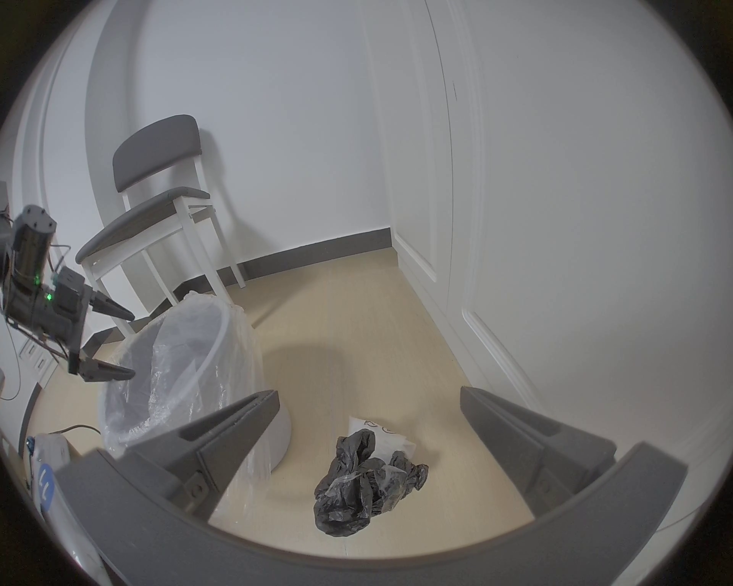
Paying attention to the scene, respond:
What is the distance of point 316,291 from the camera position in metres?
0.693

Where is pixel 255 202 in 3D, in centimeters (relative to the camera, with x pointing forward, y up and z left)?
(71.2, 38.3, 46.0)

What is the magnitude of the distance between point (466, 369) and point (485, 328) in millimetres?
135

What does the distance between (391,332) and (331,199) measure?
601mm

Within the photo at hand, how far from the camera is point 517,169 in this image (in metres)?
0.126

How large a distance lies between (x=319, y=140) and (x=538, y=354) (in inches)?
34.50

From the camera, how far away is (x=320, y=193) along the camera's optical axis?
74.5 centimetres

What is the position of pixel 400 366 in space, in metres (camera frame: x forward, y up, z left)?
(0.395, -0.148, -0.072)

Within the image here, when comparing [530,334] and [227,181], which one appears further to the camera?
[227,181]

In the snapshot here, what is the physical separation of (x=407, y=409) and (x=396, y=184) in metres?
0.524

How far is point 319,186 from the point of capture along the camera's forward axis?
73.0 centimetres

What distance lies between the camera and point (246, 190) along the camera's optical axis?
0.676 metres

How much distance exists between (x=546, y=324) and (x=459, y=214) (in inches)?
6.84

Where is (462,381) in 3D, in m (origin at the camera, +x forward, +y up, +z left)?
(0.336, -0.166, -0.184)

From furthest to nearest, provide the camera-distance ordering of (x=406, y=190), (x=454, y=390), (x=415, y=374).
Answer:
(x=406, y=190) → (x=415, y=374) → (x=454, y=390)

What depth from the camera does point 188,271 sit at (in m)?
0.794

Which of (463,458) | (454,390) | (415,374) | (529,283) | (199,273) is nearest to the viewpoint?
(529,283)

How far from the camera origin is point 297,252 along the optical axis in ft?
2.826

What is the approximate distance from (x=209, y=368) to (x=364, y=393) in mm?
282

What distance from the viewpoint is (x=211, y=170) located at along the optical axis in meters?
0.595

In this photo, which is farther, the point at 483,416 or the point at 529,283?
the point at 529,283

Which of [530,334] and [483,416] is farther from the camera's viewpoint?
[530,334]

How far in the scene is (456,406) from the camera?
0.301 metres
